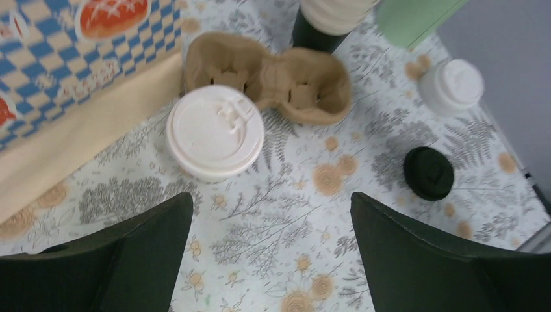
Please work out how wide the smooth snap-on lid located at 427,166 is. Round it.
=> Side to side, the width of the smooth snap-on lid located at 427,166 is about 3 inches.
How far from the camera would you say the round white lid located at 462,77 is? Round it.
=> Seen from the camera, the round white lid located at 462,77 lies at a depth of 18 inches.
